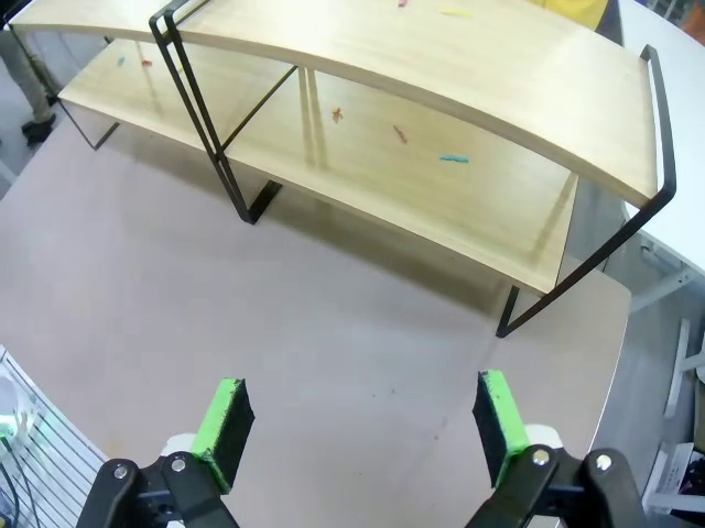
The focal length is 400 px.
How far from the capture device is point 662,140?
8.39 inches

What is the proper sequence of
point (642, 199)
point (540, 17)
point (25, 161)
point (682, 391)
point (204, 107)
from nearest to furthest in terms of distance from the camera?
point (642, 199)
point (540, 17)
point (204, 107)
point (682, 391)
point (25, 161)

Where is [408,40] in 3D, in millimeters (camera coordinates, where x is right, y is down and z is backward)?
(40, -169, -254)

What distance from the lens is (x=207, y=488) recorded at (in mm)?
79

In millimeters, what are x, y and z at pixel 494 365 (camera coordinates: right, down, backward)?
(187, 125, -497)

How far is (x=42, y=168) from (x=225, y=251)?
1.711 feet

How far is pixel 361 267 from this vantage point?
0.554 meters

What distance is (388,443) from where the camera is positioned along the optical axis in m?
0.464

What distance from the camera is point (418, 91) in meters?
0.236

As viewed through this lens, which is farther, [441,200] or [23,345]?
[23,345]

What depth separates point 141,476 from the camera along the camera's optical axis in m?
0.083

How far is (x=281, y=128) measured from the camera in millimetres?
449

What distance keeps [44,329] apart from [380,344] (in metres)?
0.554

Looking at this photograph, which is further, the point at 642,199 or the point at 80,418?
the point at 80,418

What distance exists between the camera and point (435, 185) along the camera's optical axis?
0.414 m

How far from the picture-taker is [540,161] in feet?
1.404

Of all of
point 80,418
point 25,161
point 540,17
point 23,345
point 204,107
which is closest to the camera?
point 540,17

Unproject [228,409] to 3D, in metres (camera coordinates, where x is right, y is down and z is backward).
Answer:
(-0.038, 0.042, -0.112)

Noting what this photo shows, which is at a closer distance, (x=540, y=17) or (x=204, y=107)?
(x=540, y=17)

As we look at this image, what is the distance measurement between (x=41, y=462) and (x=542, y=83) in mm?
976

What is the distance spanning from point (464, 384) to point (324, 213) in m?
0.314

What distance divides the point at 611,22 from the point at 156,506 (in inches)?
73.54

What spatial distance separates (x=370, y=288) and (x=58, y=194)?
0.630 m
